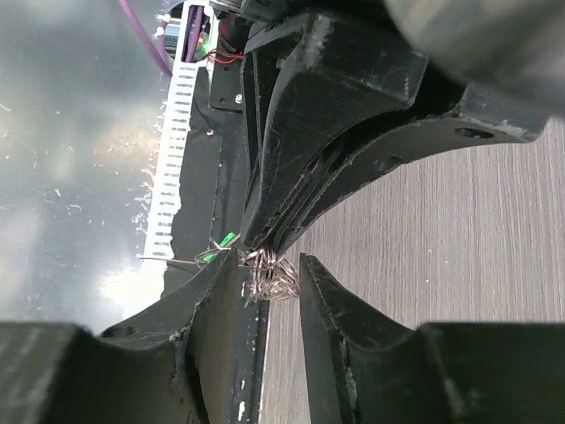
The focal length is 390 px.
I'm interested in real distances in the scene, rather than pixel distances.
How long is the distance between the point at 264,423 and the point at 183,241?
0.20 meters

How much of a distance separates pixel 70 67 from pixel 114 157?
0.12m

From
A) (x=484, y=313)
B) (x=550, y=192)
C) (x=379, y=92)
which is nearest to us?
(x=379, y=92)

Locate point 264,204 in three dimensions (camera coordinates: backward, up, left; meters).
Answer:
(-0.134, 0.003, 0.006)

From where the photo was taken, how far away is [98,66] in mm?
450

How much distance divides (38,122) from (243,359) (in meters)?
0.34

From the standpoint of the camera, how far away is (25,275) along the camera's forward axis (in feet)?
1.30

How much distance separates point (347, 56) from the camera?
0.217 feet

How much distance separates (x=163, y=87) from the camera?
0.45 metres

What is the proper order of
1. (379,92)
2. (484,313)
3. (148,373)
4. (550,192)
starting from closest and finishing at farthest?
1. (148,373)
2. (379,92)
3. (484,313)
4. (550,192)

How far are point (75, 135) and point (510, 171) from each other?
0.51 m

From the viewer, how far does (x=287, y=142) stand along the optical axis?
10.3 cm

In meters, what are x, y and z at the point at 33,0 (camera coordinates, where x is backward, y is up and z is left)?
(-0.459, 0.253, 0.298)

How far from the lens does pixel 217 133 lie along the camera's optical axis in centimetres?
44.6

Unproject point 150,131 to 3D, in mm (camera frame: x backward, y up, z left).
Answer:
(-440, 91, 150)

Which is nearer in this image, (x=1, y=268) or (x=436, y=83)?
(x=436, y=83)

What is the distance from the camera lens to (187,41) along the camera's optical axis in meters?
0.47

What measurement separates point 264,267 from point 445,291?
1.086ft

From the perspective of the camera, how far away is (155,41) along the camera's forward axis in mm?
465

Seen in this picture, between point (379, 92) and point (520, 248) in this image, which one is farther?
point (520, 248)

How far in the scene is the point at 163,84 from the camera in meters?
0.45

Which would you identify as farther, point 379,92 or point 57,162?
point 57,162
